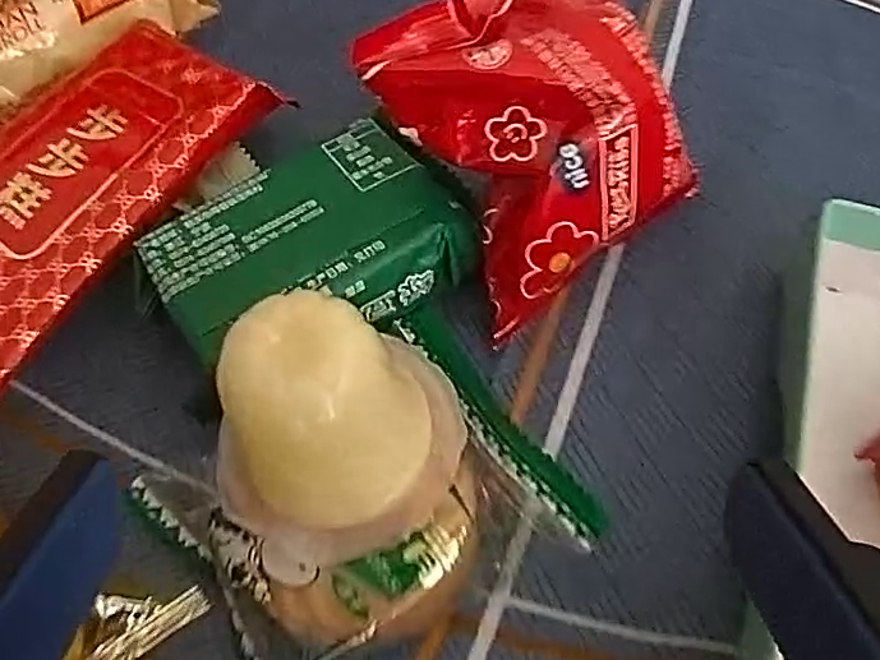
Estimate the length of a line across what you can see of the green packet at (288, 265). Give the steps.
Physical size ≈ 6.8 cm
Endpoints: (176, 324), (443, 184)
Size in the image = √((443 − 176)² + (324 − 184)²) = 301 px
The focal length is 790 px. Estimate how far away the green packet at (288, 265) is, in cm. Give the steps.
Depth = focal length × physical size / size in the image = 790 × 6.8 / 301 = 17.8 cm
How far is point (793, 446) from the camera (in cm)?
13.8
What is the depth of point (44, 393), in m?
0.18
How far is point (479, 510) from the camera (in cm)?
14.6
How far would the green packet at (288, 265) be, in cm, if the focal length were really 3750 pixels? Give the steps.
Depth = focal length × physical size / size in the image = 3750 × 6.8 / 301 = 84.7 cm
